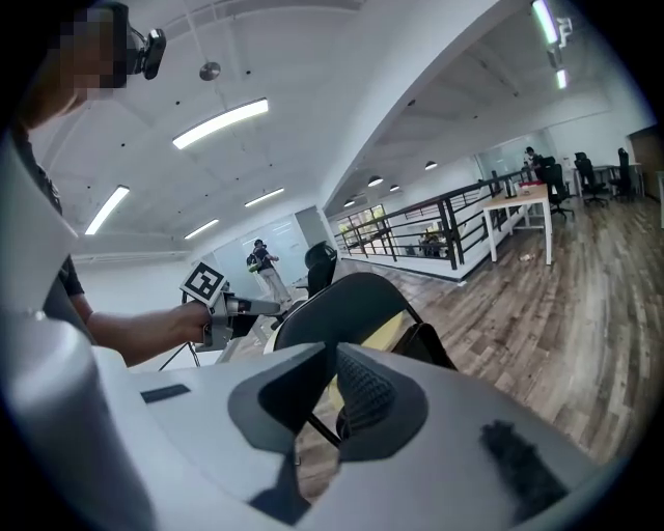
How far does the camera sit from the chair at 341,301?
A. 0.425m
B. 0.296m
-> A
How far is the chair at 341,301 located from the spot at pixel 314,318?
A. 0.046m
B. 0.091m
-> B
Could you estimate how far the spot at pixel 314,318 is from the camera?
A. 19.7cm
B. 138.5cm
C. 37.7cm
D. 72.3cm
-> C
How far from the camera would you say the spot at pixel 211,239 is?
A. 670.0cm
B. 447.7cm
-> B
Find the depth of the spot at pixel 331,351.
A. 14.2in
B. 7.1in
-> A
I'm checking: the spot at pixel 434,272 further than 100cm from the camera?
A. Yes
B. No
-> A
